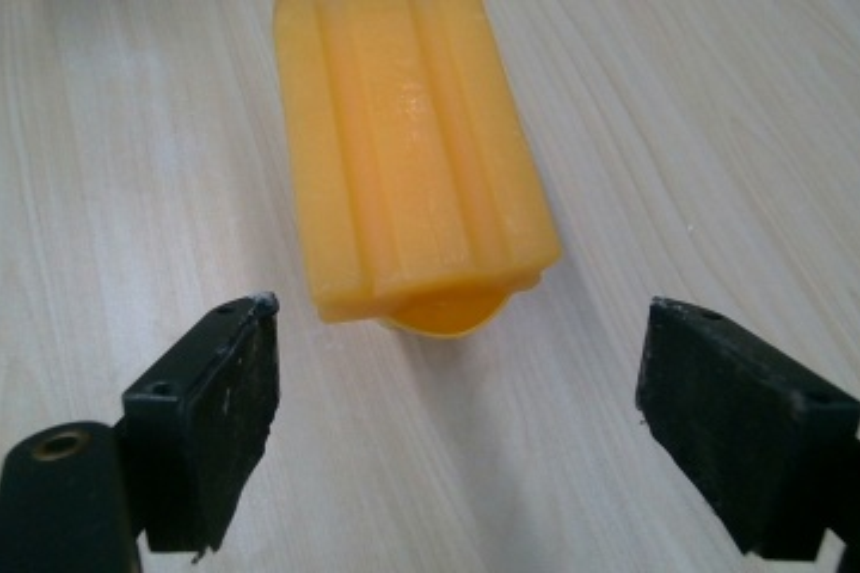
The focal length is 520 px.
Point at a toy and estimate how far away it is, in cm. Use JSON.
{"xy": [409, 153], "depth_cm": 15.4}
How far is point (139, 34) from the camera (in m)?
0.276
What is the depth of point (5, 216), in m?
0.238
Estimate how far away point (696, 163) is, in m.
0.256
